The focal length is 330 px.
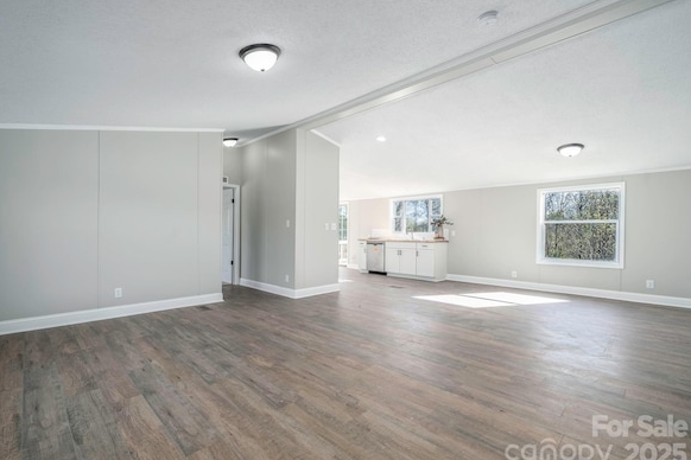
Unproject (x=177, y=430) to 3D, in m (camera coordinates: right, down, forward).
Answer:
(-0.93, 1.11, 1.79)

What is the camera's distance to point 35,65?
2.42m

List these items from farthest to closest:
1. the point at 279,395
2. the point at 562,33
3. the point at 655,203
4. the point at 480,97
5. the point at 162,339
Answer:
the point at 655,203 → the point at 480,97 → the point at 162,339 → the point at 562,33 → the point at 279,395

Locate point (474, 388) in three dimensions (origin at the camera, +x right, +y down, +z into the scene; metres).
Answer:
(0.91, 1.12, 2.37)

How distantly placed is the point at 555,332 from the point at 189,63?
4549mm

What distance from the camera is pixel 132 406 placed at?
2027mm

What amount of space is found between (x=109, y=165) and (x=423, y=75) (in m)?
3.87

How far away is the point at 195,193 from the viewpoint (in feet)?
15.6

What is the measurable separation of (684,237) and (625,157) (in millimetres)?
1562

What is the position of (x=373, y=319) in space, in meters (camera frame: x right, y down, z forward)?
(0.34, 1.13, 4.18)

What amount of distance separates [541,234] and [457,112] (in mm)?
3697

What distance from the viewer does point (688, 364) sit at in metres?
2.92

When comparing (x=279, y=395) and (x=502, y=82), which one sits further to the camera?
(x=502, y=82)

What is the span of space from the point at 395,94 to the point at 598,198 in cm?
477

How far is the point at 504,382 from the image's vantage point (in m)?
2.47

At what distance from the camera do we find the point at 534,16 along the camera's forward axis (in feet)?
8.19

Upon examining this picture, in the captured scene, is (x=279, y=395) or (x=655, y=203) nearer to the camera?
(x=279, y=395)

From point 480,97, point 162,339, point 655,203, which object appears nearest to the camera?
point 162,339

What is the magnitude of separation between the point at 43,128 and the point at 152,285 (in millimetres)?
2196

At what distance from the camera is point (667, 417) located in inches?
81.0

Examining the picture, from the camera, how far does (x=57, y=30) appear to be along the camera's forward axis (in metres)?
2.05

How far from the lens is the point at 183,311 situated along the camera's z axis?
14.4 ft
